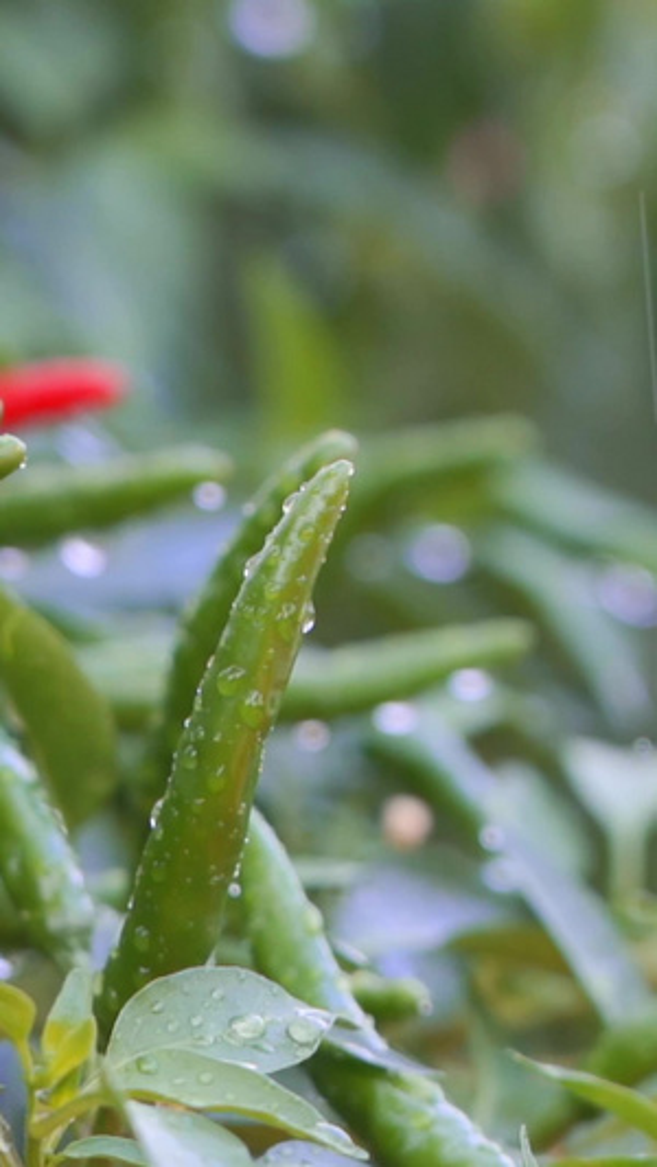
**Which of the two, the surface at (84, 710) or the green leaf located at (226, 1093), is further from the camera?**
surface at (84, 710)

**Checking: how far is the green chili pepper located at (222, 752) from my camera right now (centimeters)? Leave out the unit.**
22.7

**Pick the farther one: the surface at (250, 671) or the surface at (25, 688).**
surface at (25, 688)

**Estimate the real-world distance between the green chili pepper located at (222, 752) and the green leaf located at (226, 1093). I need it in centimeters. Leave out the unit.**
3.0

